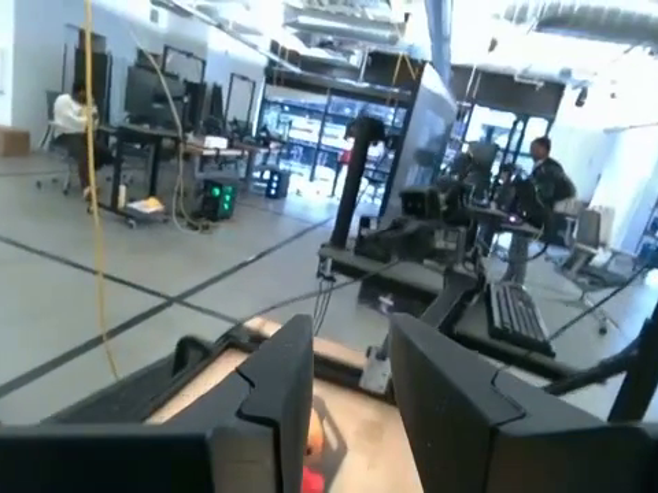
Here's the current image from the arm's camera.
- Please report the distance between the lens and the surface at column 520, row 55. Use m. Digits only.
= 5.03
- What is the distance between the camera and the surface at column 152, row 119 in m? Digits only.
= 4.37
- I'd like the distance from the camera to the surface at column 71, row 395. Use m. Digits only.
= 1.86
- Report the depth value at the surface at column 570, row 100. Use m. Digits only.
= 5.03
